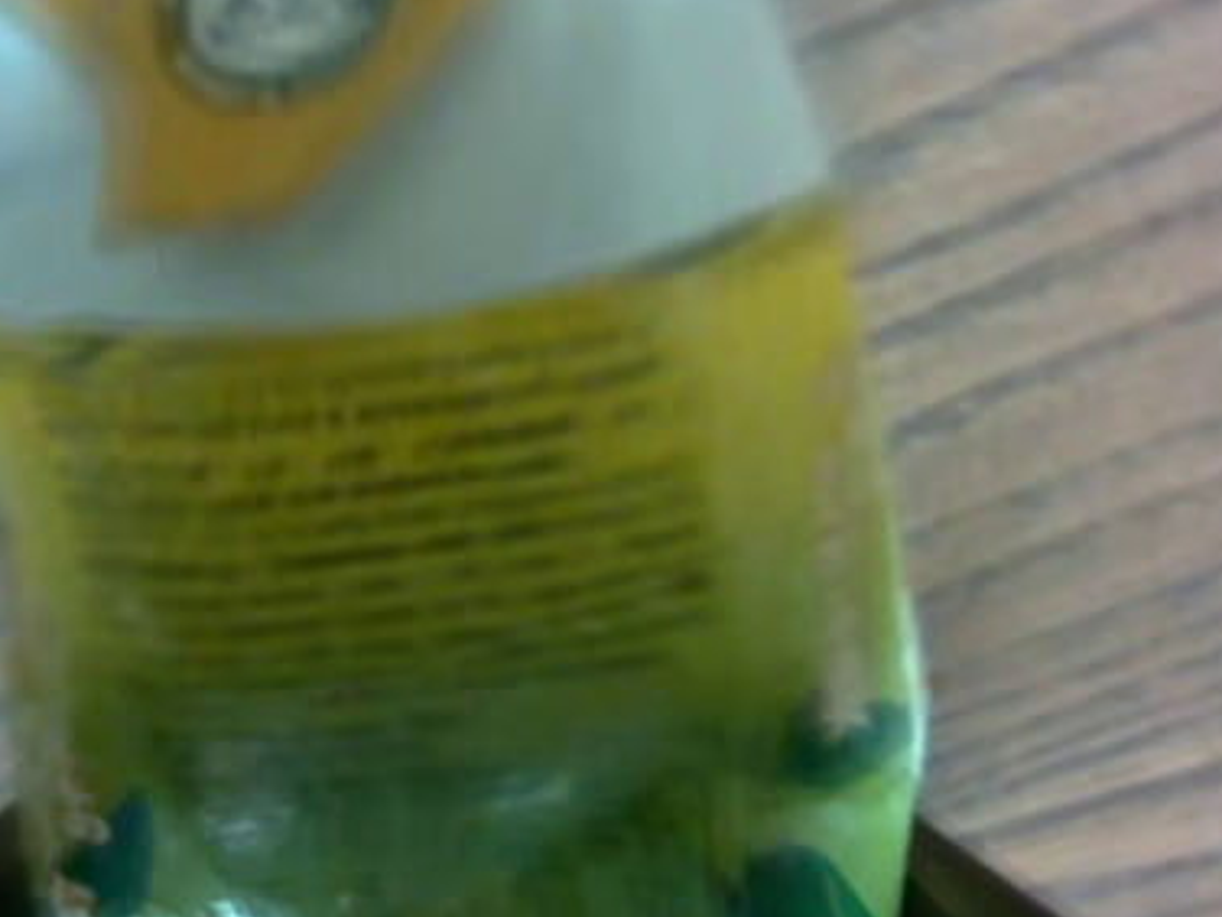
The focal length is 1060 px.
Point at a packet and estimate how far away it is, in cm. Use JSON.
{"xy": [375, 154], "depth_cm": 9.3}
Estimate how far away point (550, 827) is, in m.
0.07
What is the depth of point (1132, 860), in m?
0.12
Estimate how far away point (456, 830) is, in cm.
7.6
